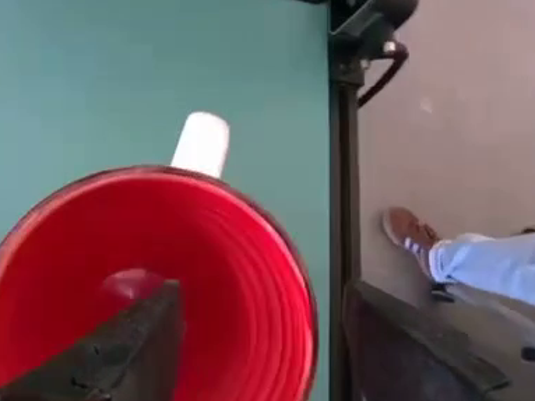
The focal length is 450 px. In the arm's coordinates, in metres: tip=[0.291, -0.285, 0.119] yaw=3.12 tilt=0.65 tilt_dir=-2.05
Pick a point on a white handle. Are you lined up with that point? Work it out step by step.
White handle: pixel (200, 141)
Spot straight below the gripper: (166, 310)
Error right in the image ≈ 0.013 m
Error up in the image ≈ 0.086 m
Image right, in the arm's axes = (cos(yaw), sin(yaw)) = (cos(3.12), sin(3.12)) = (-1.000, 0.022)
Image up, in the arm's axes = (-sin(yaw), cos(yaw)) = (-0.022, -1.000)
Move = error right × image right + error up × image up = 0.013 × (-1.000, 0.022) + 0.086 × (-0.022, -1.000) = (-0.015, -0.086) m
Target = tip + move = (0.291, -0.285) + (-0.015, -0.086) = (0.276, -0.371) m
Length of the move = √((-0.015)² + (-0.086)²) = 0.087 m
Lined up (within 0.02 m)? 0.087 ≥ 0.02, so no
